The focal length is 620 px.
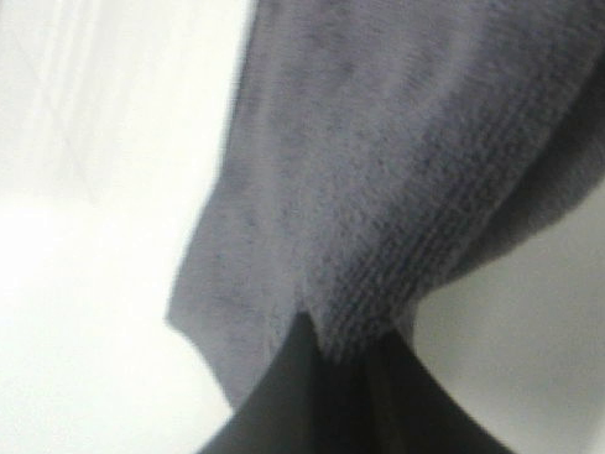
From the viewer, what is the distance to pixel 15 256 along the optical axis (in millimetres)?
339

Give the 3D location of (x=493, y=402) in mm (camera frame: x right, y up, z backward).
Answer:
(56, -51, -182)

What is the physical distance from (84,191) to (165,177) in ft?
0.18

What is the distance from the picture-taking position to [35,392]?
33.8cm

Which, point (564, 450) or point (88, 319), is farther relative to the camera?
point (88, 319)

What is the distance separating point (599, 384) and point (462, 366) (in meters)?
0.04

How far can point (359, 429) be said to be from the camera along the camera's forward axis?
4.09 inches

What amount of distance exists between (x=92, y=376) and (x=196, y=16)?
6.95 inches

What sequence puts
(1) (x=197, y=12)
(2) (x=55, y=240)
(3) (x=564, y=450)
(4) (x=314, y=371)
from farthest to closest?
(2) (x=55, y=240), (1) (x=197, y=12), (3) (x=564, y=450), (4) (x=314, y=371)

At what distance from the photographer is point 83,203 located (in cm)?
29.4

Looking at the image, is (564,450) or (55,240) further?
(55,240)

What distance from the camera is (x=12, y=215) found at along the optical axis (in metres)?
0.34

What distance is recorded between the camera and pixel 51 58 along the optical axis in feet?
0.98

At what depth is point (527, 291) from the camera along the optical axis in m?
0.17

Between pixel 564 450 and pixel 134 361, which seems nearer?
pixel 564 450

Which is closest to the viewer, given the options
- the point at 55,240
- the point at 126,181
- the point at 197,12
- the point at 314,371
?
the point at 314,371

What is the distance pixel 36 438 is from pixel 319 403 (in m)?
0.30

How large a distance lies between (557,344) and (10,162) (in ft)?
0.93

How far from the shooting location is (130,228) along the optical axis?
0.28 meters

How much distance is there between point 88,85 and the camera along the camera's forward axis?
283 millimetres

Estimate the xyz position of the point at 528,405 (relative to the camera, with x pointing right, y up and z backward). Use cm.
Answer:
(6.4, -5.0, -17.6)

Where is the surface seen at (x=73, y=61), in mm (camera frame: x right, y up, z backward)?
(-105, 76, -288)

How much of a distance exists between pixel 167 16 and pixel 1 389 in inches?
9.19
